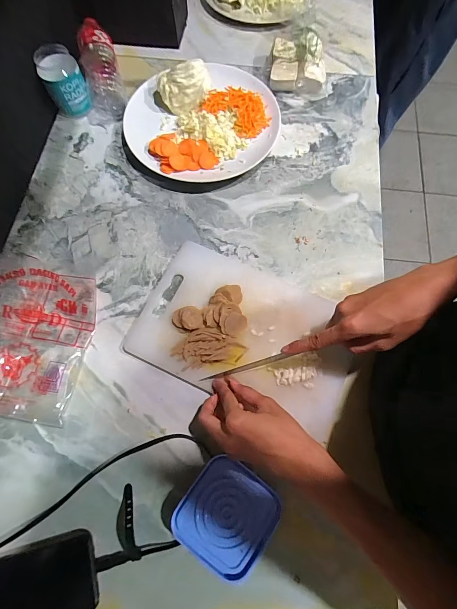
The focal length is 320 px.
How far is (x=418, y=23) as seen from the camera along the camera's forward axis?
2.549 feet

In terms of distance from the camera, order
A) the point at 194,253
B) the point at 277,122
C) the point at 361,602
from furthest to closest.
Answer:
the point at 277,122 > the point at 194,253 > the point at 361,602

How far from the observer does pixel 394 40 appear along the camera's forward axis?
81.2 centimetres

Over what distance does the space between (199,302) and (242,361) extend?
10.6 centimetres

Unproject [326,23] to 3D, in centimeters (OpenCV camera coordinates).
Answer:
(20.3, -58.4, 66.1)

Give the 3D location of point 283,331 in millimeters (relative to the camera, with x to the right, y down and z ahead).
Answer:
(77, 38, 447)

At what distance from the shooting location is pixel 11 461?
40.2 centimetres

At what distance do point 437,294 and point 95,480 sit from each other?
445 mm

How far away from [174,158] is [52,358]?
1.175 ft

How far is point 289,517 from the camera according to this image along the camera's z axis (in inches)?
14.79

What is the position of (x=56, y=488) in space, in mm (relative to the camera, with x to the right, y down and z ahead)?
(-213, 227, 393)

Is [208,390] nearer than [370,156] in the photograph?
Yes

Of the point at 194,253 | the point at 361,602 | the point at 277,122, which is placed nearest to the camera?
the point at 361,602

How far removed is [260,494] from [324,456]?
103mm

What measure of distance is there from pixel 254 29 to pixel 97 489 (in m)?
0.87

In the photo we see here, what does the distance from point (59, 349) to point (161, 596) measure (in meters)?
0.32

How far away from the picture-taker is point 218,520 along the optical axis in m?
0.37

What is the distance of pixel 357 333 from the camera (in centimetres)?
34.0

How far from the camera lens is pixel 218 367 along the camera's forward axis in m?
0.43

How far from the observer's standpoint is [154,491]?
0.39 metres

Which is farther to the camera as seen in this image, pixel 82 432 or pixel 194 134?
pixel 194 134

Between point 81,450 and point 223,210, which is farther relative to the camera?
point 223,210

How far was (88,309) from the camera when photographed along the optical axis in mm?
467
